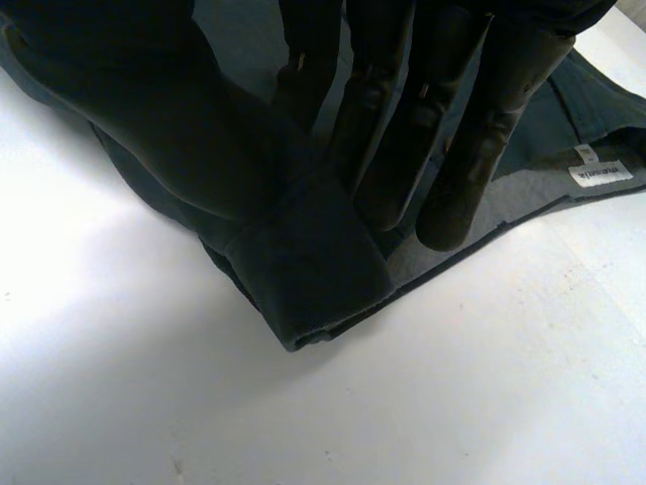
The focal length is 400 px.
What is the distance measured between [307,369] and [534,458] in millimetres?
94

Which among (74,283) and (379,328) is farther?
(379,328)

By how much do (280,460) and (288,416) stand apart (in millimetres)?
12

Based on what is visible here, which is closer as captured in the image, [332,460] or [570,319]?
[332,460]

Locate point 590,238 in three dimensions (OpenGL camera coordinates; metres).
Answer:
(0.164, 0.000, -0.239)

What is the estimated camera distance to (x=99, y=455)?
0.106m

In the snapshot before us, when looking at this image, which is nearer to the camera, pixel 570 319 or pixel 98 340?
pixel 98 340

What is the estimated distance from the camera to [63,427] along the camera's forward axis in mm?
107

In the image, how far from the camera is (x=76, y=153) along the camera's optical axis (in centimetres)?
14.9

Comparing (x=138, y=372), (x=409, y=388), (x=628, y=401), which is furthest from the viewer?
(x=628, y=401)

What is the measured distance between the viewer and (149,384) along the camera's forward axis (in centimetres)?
11.8

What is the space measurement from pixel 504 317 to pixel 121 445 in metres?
0.157

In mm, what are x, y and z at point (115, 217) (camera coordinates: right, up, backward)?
(-73, 8, -141)

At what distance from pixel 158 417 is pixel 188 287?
0.042 metres

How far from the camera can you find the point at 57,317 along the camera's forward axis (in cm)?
11.9

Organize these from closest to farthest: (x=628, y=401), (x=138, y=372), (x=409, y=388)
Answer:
(x=138, y=372), (x=409, y=388), (x=628, y=401)

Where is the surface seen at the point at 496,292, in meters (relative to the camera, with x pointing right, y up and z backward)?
(0.083, -0.025, -0.187)

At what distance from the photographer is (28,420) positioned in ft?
0.345

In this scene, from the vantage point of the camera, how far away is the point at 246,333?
0.135 m

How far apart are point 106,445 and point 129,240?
0.064 metres

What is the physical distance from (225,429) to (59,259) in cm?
7.6

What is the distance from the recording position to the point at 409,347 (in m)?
0.155

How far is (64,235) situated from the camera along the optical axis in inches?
5.21
